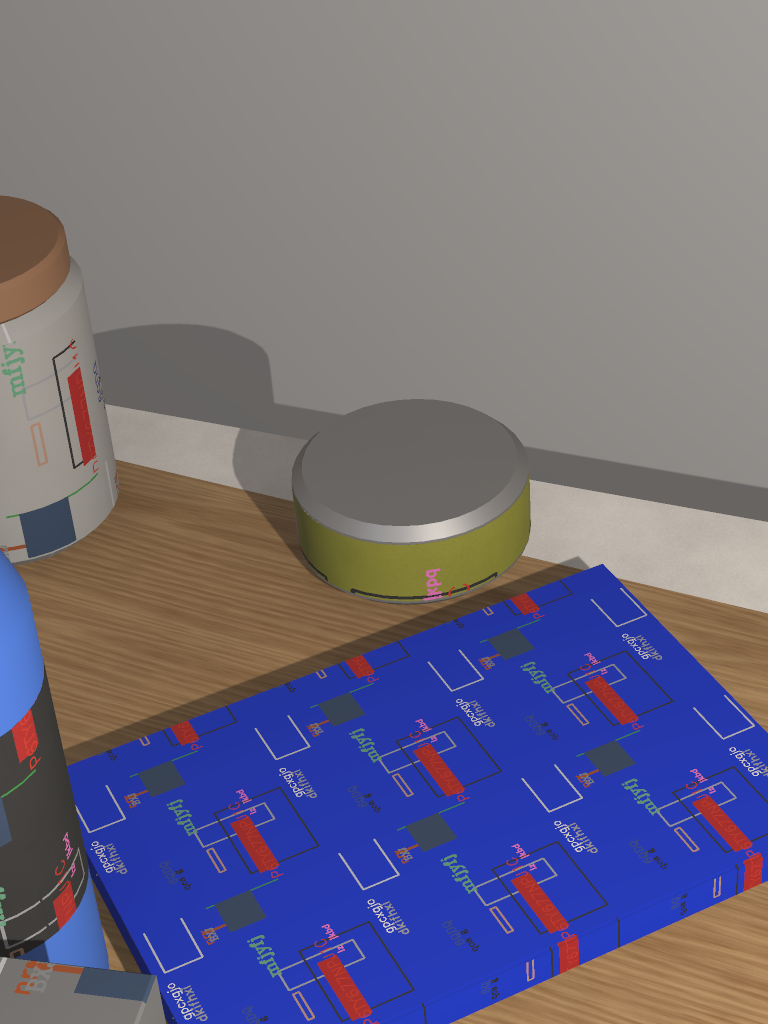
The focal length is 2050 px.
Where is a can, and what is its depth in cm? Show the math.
Pixel: (412, 501)
Edges: (294, 505), (529, 498)
Apparent span = sqrt((529 - 294)**2 + (505 - 498)**2) = 235 px
Actual span ~ 8.3 cm
Distance = focal length * actual span / apparent span = 2050 * 8.3 / 235 = 72.4 cm
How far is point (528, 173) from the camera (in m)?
1.01
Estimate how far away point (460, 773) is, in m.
0.64
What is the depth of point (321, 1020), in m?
0.56
